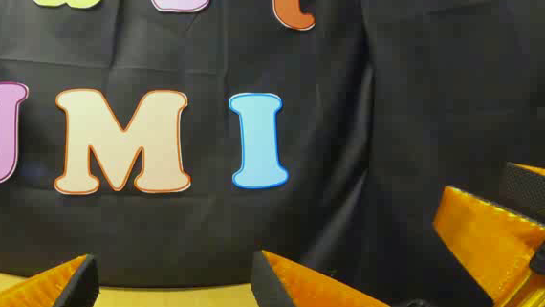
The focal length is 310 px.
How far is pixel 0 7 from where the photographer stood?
0.491m

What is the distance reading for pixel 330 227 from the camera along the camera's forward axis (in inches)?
35.43

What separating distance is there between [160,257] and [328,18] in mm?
948

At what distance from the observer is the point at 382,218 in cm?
88.2

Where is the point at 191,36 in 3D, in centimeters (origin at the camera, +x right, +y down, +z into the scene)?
(-19.7, -34.7, 72.6)

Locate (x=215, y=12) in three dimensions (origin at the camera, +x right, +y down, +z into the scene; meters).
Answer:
(-0.135, -0.437, 0.750)

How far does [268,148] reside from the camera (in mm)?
812

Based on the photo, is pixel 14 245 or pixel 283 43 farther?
pixel 283 43

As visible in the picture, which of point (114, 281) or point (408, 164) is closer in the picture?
point (114, 281)

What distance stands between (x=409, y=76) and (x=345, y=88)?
0.246 m

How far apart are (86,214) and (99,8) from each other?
0.616 m

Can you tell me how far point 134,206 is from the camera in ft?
2.221

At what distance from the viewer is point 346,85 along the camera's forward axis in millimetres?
918

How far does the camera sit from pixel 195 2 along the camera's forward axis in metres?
0.738

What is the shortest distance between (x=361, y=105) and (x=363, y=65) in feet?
0.534

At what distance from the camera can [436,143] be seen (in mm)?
895

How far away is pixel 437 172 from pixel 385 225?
246 millimetres

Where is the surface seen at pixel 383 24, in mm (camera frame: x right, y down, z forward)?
(445, -505, 987)

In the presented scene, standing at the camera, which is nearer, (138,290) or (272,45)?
(138,290)

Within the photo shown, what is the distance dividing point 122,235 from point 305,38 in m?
0.805

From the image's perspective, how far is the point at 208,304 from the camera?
64.5 centimetres
